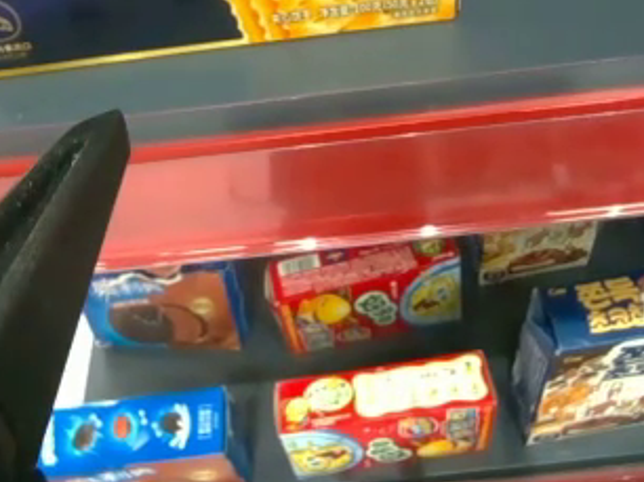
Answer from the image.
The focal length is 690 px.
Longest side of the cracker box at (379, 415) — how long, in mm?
147 mm, roughly.
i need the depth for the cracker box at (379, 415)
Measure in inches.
17.9 in.
